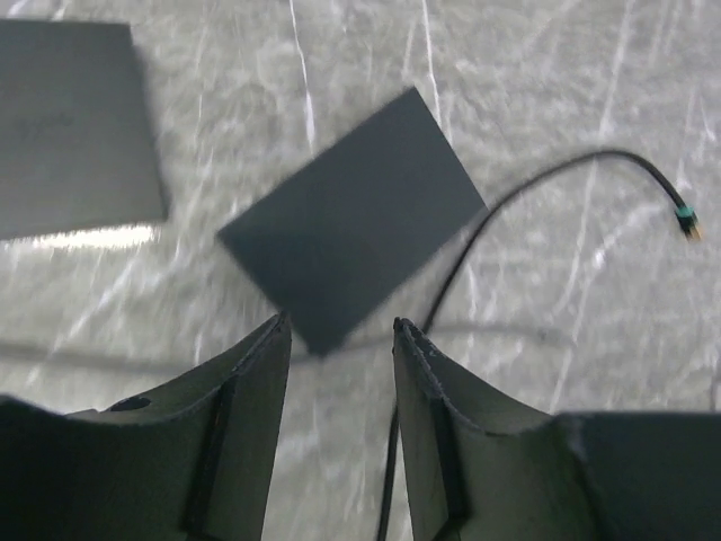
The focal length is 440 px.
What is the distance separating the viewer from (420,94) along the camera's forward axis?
1.037 feet

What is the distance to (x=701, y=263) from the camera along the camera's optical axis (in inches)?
17.98

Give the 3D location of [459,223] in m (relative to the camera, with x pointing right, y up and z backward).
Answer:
(0.069, 0.034, -0.305)

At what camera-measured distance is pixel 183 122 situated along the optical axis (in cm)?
25.5

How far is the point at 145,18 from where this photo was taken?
0.24 metres

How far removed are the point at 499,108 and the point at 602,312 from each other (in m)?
0.21

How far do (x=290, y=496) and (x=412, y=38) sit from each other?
0.33 meters

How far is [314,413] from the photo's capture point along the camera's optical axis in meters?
0.30

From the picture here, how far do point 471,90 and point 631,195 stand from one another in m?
0.20

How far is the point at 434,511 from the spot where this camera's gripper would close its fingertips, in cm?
8.2

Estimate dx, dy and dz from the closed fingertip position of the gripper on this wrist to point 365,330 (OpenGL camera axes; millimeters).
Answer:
(10, -22, -158)

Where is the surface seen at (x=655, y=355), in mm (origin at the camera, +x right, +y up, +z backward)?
(295, -82, -434)

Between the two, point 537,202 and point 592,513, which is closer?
point 592,513

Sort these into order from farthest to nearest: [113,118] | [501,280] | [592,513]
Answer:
[501,280] → [113,118] → [592,513]

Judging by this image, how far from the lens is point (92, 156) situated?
21.7 centimetres

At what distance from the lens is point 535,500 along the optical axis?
0.04 metres

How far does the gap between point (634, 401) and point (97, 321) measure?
463mm

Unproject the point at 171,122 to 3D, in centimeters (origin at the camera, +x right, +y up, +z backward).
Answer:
(-10.8, 8.7, -25.3)

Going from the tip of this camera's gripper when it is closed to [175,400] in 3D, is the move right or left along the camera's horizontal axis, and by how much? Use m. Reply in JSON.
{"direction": "left", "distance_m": 0.027}

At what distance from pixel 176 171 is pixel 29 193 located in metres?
0.07

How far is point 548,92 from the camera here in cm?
36.3

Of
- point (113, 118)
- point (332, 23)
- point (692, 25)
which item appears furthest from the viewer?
point (692, 25)

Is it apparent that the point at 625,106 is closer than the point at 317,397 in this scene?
No

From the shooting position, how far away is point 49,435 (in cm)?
4.0

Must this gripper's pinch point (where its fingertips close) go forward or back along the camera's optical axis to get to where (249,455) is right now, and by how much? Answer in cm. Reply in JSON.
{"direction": "back", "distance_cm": 5.2}

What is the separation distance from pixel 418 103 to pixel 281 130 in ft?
0.30

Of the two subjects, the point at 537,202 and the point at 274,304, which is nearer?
the point at 274,304
